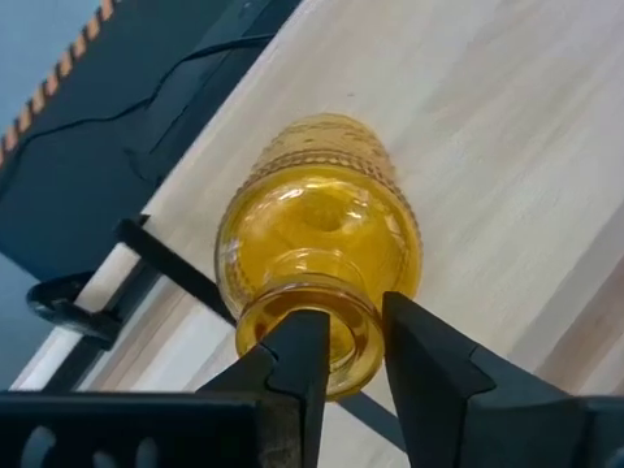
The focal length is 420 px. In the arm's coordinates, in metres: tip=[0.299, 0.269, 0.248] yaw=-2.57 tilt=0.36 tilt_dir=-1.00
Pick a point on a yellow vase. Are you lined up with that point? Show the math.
Yellow vase: pixel (317, 245)
Going straight down, the gripper lands at: (361, 310)
Error right in the picture ≈ -0.012 m
Error up in the picture ≈ 0.017 m
Picture right, in the arm's axes = (cos(yaw), sin(yaw)) = (cos(-2.57), sin(-2.57)) = (-0.841, -0.541)
Picture up, in the arm's axes = (-sin(yaw), cos(yaw)) = (0.541, -0.841)
Move = error right × picture right + error up × picture up = -0.012 × (-0.841, -0.541) + 0.017 × (0.541, -0.841) = (0.019, -0.008) m
New position = tip + move = (0.299, 0.269) + (0.019, -0.008) = (0.318, 0.261) m
Distance to move = √(0.019² + (-0.008)²) = 0.021 m
Lined up (within 0.02 m)? 0.021 ≥ 0.02, so no
